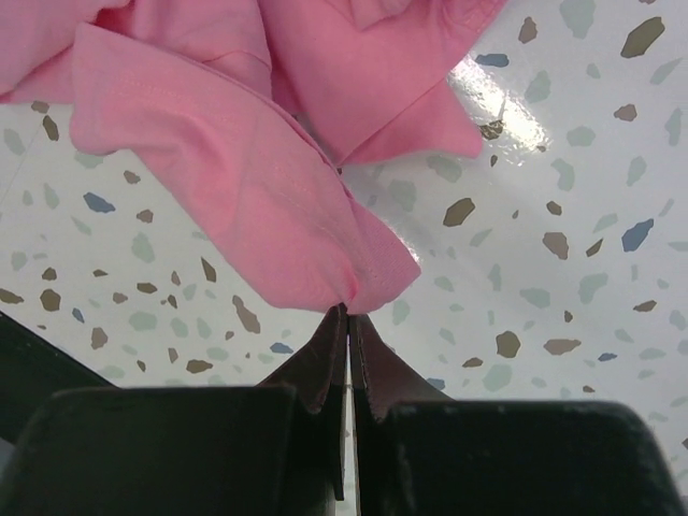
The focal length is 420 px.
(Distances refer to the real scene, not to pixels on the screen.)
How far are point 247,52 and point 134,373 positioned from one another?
0.823 ft

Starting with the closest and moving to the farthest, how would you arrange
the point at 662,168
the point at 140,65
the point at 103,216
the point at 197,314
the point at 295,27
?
the point at 140,65 → the point at 295,27 → the point at 662,168 → the point at 103,216 → the point at 197,314

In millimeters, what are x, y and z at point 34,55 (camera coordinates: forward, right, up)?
(205, -156, 103)

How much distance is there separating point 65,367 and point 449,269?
0.953ft

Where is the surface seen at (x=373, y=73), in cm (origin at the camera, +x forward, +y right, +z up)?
(20.9, 1.0, 9.5)

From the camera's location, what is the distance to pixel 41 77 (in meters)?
0.220

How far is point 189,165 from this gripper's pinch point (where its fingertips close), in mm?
84

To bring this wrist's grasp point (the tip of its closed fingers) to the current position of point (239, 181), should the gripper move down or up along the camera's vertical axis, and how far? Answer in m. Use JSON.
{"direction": "up", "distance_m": 0.050}

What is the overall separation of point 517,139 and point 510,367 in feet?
0.493

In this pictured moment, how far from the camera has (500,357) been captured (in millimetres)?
283

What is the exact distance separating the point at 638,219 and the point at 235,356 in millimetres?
268

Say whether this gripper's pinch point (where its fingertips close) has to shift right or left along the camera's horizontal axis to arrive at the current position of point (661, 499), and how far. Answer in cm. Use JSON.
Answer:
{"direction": "right", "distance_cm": 2.3}

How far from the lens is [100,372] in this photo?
1.038ft

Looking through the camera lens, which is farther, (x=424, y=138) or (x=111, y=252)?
(x=111, y=252)

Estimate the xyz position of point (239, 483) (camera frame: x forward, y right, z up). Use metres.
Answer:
(0.030, -0.008, -0.015)

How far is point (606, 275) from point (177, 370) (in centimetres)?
29.6

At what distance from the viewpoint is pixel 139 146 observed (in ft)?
0.524

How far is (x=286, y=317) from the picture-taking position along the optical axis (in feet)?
0.930

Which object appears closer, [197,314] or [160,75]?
[160,75]

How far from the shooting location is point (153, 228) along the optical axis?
26.4cm

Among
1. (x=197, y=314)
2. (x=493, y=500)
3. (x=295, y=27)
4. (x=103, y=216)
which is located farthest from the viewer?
(x=197, y=314)

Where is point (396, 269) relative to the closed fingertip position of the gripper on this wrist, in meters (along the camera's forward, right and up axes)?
(0.000, 0.017, 0.016)

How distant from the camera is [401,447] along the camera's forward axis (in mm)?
33

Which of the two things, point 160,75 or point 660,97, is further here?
point 660,97

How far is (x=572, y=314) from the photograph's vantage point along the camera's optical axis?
265mm

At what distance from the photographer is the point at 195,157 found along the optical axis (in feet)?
0.526

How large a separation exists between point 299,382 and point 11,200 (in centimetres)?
28.1
